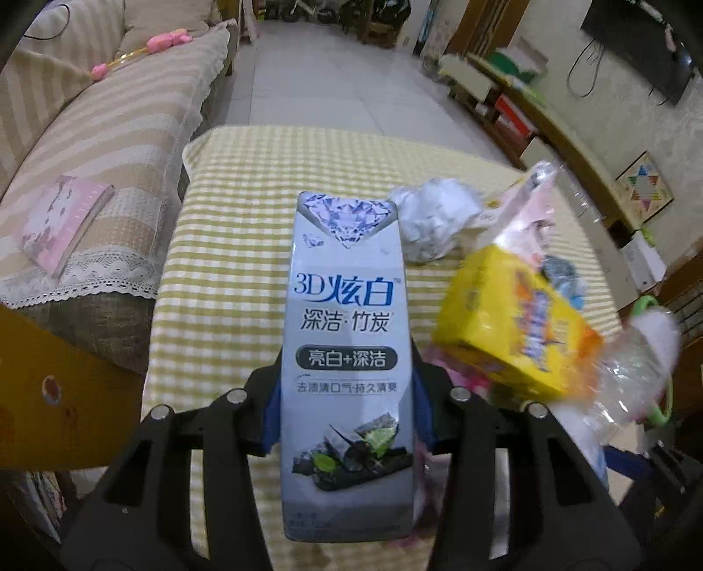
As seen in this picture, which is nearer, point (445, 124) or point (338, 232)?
point (338, 232)

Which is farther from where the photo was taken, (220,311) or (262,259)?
(262,259)

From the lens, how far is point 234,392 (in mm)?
76

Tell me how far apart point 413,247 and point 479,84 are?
1.670m

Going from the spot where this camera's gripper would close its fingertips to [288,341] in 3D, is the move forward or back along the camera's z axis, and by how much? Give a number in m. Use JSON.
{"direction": "back", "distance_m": 0.037}

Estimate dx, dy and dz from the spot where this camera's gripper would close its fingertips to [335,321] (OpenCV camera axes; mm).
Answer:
(-5, -18, -32)

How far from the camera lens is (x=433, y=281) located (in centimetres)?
20.4

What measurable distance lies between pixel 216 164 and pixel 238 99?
1227mm

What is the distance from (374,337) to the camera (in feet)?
0.319

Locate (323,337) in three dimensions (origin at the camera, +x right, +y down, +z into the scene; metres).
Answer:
(-0.010, 0.022, 0.095)

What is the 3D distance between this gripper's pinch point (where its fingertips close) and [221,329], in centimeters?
8.4

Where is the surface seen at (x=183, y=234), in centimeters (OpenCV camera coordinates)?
(-12.8, -3.2, 17.7)

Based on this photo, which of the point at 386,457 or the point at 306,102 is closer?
the point at 386,457

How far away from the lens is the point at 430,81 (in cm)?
171.0

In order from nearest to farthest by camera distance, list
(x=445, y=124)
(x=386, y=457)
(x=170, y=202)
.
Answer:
(x=386, y=457) < (x=170, y=202) < (x=445, y=124)

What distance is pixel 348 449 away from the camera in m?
0.079

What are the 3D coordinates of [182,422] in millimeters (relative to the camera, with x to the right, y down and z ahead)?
(-53, 46, 64)

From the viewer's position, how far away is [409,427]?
3.35 inches

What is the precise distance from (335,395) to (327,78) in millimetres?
1784

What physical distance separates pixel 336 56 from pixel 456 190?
2238mm

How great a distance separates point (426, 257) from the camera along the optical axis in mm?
196

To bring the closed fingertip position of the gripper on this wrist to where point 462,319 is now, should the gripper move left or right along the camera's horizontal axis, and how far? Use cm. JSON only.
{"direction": "right", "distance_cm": 5.4}

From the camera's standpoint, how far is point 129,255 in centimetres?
22.9

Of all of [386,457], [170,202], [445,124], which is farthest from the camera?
[445,124]

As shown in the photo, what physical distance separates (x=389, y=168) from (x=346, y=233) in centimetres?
17.7

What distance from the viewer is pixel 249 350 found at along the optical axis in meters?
0.151

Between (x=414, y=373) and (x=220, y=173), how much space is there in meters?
0.225
